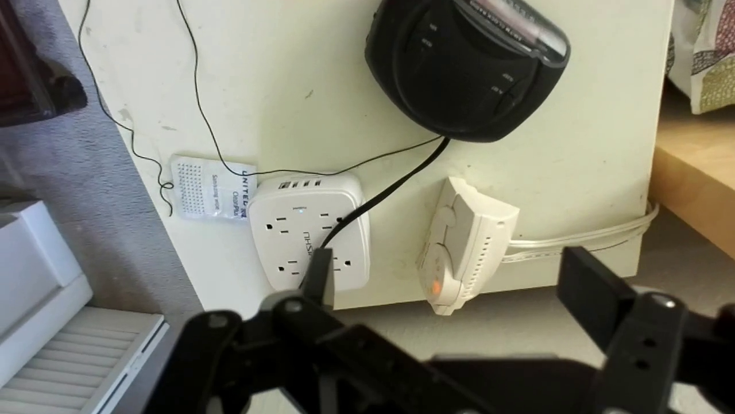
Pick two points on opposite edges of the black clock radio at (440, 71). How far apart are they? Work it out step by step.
True size ≈ 13.4 cm
Endpoints: (371, 71), (563, 71)
Size in the image = 563 − 371 = 192 px
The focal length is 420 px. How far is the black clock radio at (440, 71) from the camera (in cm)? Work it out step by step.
Distance = focal length × true size / size in the image = 420 × 13.4 / 192 = 29.3 cm
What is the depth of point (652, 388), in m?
0.077
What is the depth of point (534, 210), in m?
0.390
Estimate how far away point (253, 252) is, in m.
0.430
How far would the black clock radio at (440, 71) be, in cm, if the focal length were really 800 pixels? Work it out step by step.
Distance = focal length × true size / size in the image = 800 × 13.4 / 192 = 55.8 cm
